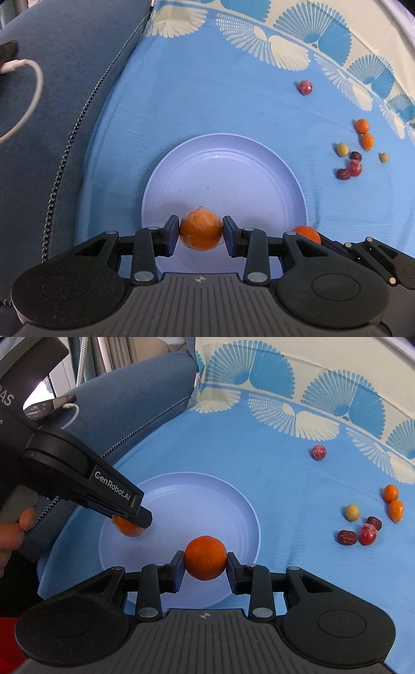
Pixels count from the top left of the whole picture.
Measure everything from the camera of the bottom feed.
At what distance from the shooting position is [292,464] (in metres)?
0.33

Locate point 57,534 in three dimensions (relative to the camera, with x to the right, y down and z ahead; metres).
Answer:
(-0.221, 0.035, 0.225)

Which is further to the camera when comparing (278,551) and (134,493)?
(278,551)

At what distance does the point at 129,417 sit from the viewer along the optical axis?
326 millimetres

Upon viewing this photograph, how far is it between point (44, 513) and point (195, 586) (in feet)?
0.77

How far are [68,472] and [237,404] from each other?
52.5 cm

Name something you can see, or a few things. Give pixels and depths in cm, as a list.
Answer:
- wrapped red fruit [368, 534]: 20.8 cm
- bare orange [205, 561]: 12.3 cm

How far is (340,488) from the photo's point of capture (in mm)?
285

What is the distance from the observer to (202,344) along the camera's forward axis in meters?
0.42

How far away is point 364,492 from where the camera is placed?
277 mm

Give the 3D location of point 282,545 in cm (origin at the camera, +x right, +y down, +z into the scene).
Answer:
(9.7, 4.3, 23.1)

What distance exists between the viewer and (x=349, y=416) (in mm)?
384

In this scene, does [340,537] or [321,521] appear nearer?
[340,537]

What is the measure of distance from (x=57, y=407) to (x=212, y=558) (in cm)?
30.2

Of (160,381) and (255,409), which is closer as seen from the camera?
(160,381)

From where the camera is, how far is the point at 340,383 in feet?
1.11

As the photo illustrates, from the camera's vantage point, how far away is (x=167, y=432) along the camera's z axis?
15.44 inches

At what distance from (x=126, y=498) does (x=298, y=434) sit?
417 mm
